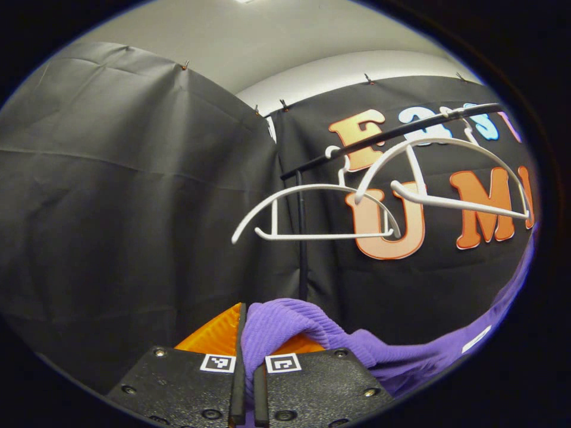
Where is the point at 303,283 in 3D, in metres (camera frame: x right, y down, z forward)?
(0.045, 0.174, 0.394)

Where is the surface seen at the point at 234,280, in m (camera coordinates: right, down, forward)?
(-0.154, 0.241, 0.549)

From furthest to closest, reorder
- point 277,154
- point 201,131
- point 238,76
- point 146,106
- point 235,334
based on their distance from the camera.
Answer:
point 238,76 → point 277,154 → point 201,131 → point 146,106 → point 235,334

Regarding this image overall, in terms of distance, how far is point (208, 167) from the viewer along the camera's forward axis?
540 millimetres

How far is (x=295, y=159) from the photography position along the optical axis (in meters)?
0.873

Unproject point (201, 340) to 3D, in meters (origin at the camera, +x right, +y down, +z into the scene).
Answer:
(-0.041, 0.077, 0.073)

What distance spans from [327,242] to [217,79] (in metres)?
2.039

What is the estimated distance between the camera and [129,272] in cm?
28.5

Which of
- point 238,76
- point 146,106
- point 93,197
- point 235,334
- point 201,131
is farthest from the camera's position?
point 238,76

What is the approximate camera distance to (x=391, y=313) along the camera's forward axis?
0.583m

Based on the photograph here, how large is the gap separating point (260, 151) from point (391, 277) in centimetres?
82.3

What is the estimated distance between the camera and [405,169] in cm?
58.1

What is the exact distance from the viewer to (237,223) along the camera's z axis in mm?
610

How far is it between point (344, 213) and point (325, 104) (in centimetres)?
63.3

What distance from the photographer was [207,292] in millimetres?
451

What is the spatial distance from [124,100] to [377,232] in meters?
0.944

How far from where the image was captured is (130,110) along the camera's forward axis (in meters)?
0.302

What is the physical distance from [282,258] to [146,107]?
0.809 meters

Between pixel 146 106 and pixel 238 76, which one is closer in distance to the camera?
pixel 146 106

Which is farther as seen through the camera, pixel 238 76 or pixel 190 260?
pixel 238 76

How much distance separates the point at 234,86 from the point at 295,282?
7.209 ft

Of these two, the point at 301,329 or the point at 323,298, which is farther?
the point at 323,298

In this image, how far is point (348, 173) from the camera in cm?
70.2
